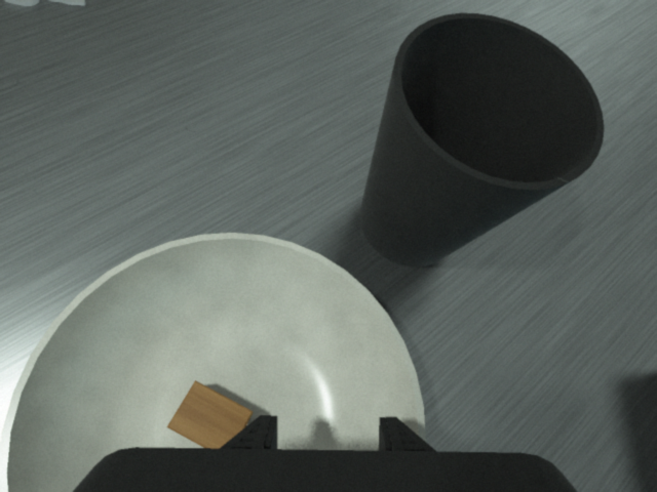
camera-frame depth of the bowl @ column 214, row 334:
22.6 centimetres.
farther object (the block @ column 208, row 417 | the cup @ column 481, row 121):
The cup.
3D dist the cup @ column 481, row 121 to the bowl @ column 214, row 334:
17.3 centimetres.
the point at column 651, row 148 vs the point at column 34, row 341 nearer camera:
The point at column 34, row 341.
